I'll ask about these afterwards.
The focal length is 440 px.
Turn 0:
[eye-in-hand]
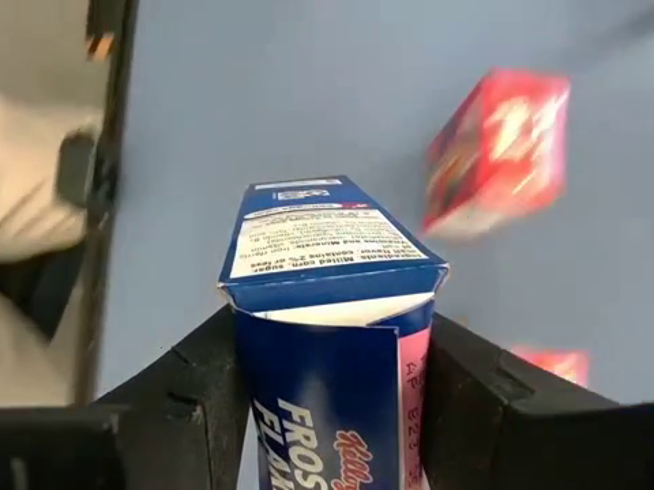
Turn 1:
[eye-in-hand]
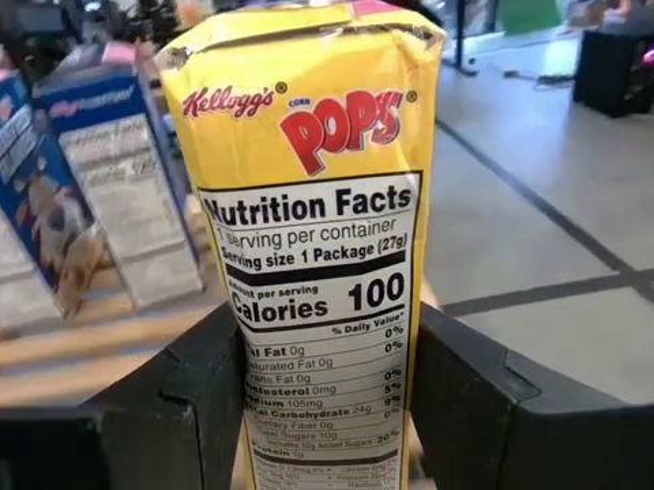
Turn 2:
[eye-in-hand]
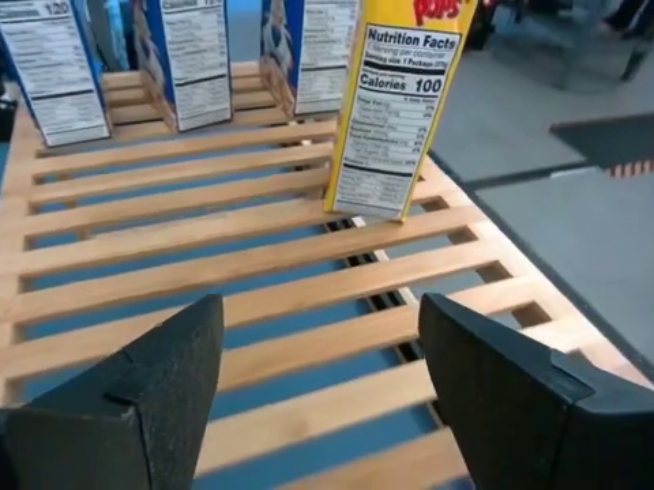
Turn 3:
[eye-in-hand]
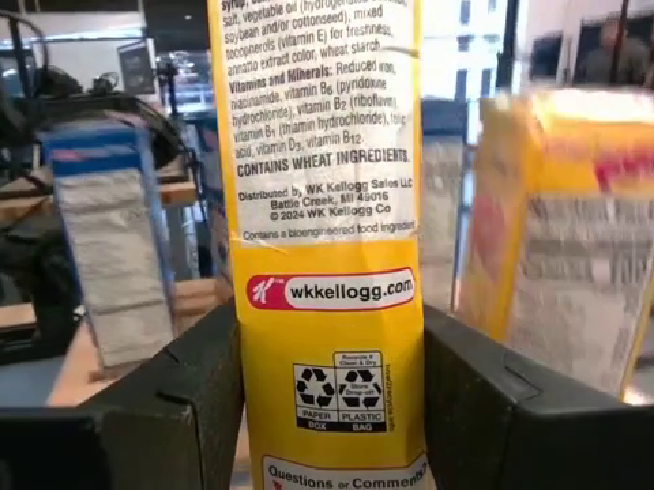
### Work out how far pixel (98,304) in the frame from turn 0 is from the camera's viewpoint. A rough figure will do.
Looks like 33 cm.

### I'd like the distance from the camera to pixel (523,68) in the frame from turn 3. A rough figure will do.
Looks like 413 cm.

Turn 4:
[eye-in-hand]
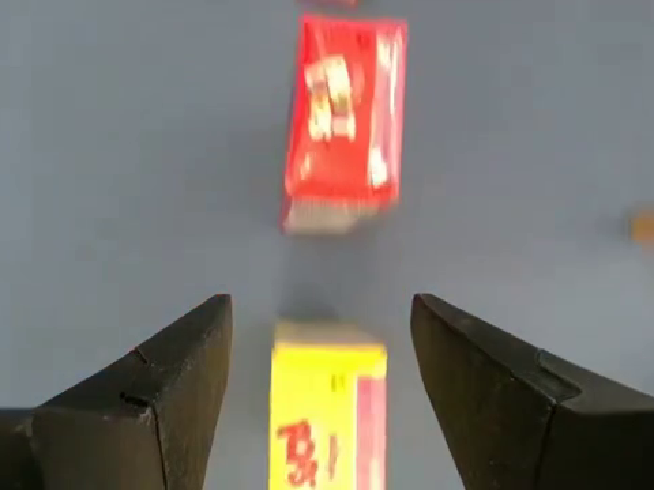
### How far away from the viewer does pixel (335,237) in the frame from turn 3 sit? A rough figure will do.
Pixel (335,237) in the frame from turn 3 sits about 8 cm away.

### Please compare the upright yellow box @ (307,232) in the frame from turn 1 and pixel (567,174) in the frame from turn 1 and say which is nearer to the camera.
The closer one is the upright yellow box @ (307,232) in the frame from turn 1.

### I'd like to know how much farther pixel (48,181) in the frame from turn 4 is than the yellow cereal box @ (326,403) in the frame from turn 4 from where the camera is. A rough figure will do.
It's 11 cm farther away.

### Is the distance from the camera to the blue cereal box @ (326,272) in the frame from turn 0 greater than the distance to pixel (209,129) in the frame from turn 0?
no

